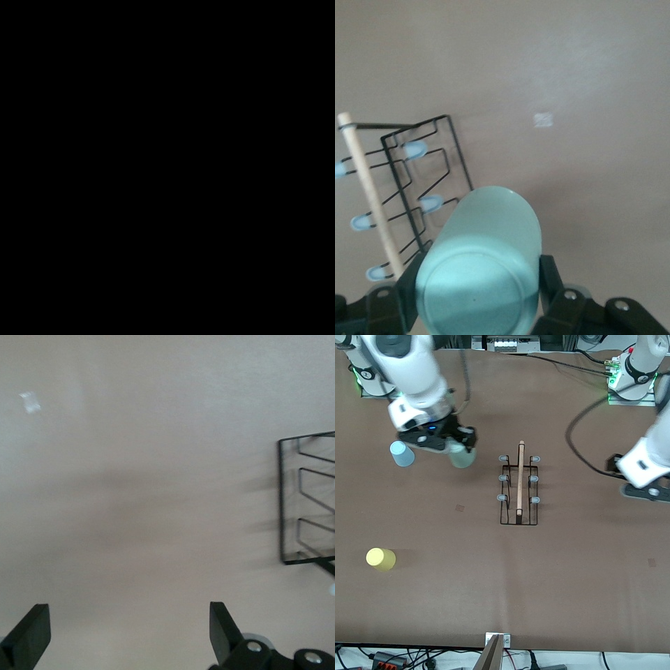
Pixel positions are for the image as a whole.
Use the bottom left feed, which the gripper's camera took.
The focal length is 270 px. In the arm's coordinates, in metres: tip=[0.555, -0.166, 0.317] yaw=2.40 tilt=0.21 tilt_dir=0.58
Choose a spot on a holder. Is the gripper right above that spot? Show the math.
Holder: at (281, 502)
Where the gripper would land: (151, 487)
Error right in the picture ~ 0.225 m
Error up in the picture ~ -0.029 m
Picture right, in the arm's axes = (cos(yaw), sin(yaw)) = (cos(2.40), sin(2.40)) = (-0.737, 0.675)
Picture up, in the arm's axes = (-sin(yaw), cos(yaw)) = (-0.675, -0.737)
Move = error right * picture right + error up * picture up = 0.225 * (-0.737, 0.675) + (-0.029) * (-0.675, -0.737) = (-0.146, 0.173) m
New position = tip + move = (0.555, -0.166) + (-0.146, 0.173) = (0.409, 0.007) m
Length of the move = sqrt((-0.146)**2 + 0.173**2) = 0.226 m
Lined up (within 0.02 m)? 0.226 >= 0.02, so no
